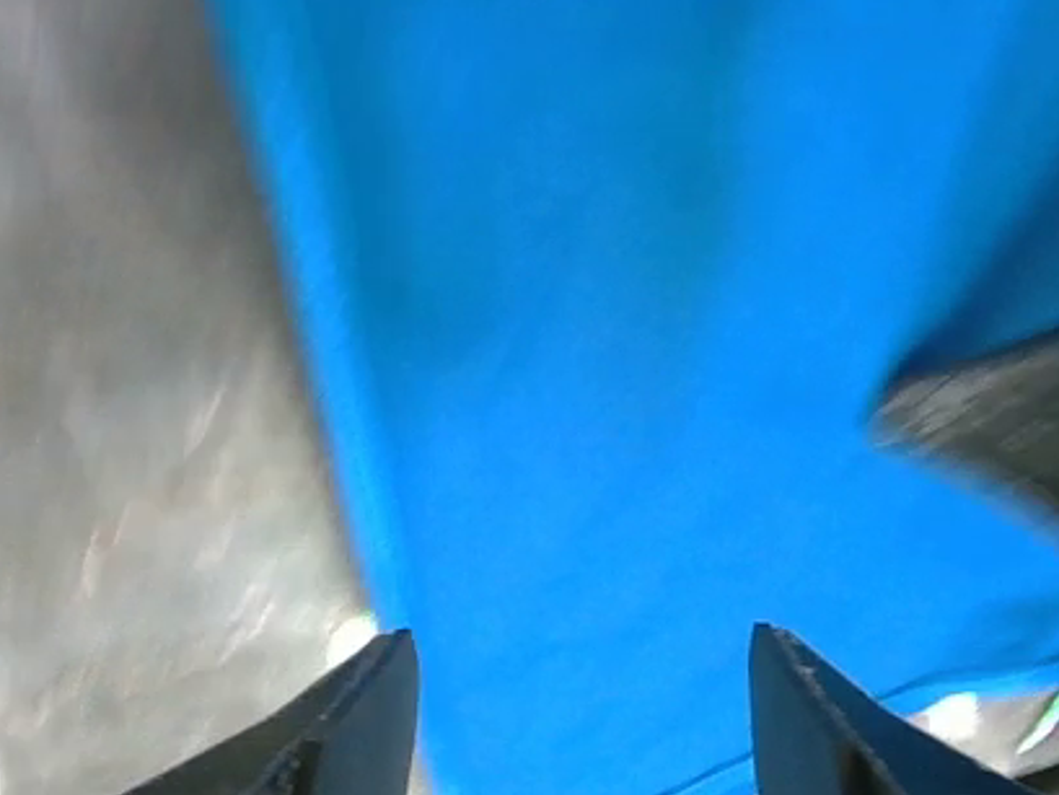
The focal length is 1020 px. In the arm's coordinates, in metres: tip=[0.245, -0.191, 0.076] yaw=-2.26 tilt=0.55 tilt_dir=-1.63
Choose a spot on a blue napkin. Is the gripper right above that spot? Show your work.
Blue napkin: pixel (638, 177)
Going straight down, the gripper lands at: (429, 455)
Error right in the image ≈ 0.045 m
Error up in the image ≈ 0.049 m
Image right, in the arm's axes = (cos(yaw), sin(yaw)) = (cos(-2.26), sin(-2.26)) = (-0.636, -0.772)
Image up, in the arm's axes = (-sin(yaw), cos(yaw)) = (0.772, -0.636)
Move = error right × image right + error up × image up = 0.045 × (-0.636, -0.772) + 0.049 × (0.772, -0.636) = (0.009, -0.066) m
Goal = tip + move = (0.245, -0.191) + (0.009, -0.066) = (0.254, -0.257) m
Length of the move = √(0.009² + (-0.066)²) = 0.067 m
Lined up (within 0.02 m)? 0.067 ≥ 0.02, so no
